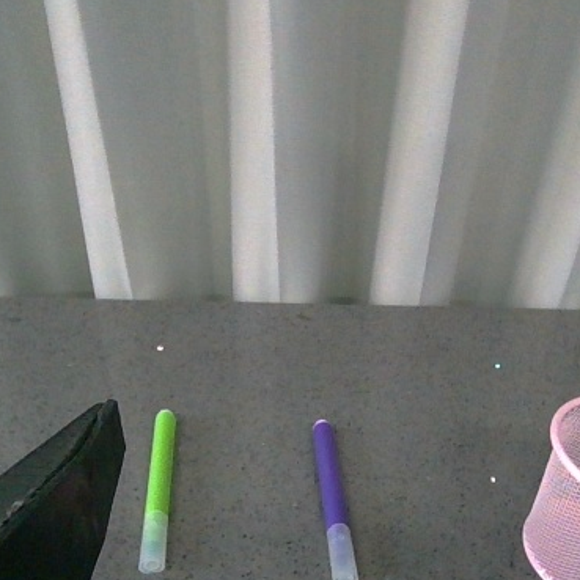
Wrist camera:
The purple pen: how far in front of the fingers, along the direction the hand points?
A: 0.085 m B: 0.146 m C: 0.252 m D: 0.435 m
C
